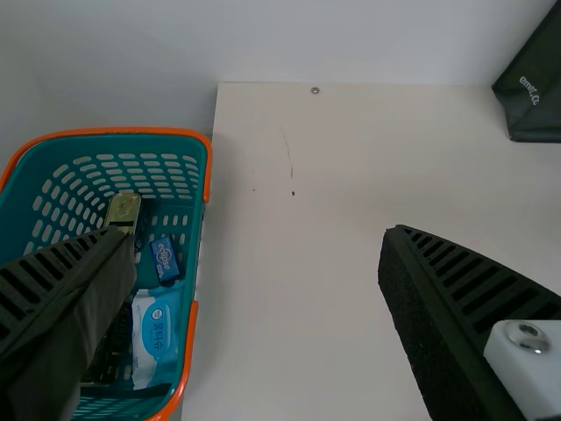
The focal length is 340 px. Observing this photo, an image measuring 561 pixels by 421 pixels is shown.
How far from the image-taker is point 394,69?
57.2 cm

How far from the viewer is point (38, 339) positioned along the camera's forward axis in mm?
69

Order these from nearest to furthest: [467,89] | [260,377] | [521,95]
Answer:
[260,377] → [521,95] → [467,89]

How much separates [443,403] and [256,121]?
522 mm

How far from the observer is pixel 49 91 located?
0.601 metres

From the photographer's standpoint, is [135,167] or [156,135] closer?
[156,135]

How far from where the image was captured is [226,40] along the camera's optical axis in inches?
20.44

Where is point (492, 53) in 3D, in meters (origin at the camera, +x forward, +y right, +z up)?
(0.544, 0.340, 0.244)

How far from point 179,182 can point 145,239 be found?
121 mm

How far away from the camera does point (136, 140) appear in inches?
19.96

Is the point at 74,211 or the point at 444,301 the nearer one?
the point at 444,301

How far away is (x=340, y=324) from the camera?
421mm

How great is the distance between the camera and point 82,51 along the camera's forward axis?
532 mm

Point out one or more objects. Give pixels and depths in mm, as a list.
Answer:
- white-and-blue packet (156, 333): 489 mm
- small blue box (164, 259): 572 mm

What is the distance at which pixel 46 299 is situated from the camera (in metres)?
0.078

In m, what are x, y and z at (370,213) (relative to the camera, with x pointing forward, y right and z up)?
(0.488, 0.128, -0.012)

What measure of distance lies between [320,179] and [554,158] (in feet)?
1.234

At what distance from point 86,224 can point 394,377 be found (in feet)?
1.696
